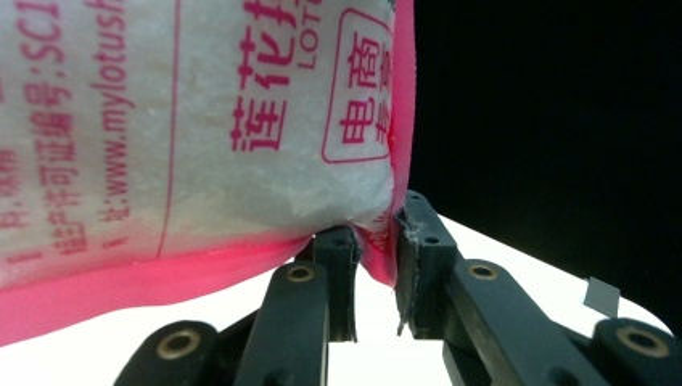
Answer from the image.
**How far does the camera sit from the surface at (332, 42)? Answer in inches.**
2.4 in, roughly.

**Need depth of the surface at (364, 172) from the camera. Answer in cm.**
The surface at (364, 172) sits about 7.9 cm away.

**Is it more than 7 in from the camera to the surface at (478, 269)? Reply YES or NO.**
NO

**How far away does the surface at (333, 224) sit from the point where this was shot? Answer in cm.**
Its depth is about 8.3 cm.

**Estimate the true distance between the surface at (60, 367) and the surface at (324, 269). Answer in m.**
0.153 m

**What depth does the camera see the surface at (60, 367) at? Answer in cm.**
It's about 14.9 cm away.

